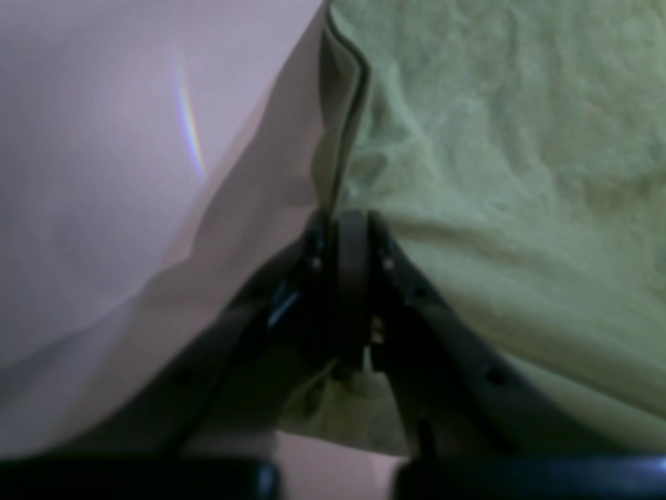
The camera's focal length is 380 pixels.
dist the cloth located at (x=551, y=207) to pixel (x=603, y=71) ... 100 millimeters
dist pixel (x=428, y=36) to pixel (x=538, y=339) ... 154 millimeters
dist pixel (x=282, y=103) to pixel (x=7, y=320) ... 136 millimeters
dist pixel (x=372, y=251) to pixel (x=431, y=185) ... 79 millimeters
